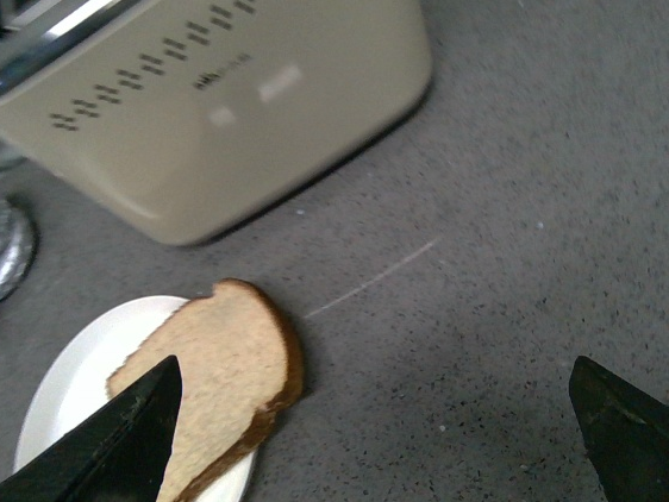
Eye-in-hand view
In camera coordinates, the point at (551, 409) has a depth of twenty-four centimetres.
The bread @ (225, 382) appears at a camera distance of twenty-seven centimetres.
Comparing the point at (294, 194) with the point at (405, 482), the nearer to the camera is the point at (405, 482).
Checking the point at (399, 419) against the plate @ (66, 389), the farther from the camera turns out to be the plate @ (66, 389).
Between the point at (535, 302) and the point at (36, 496), the nearer to the camera turns out to be the point at (36, 496).
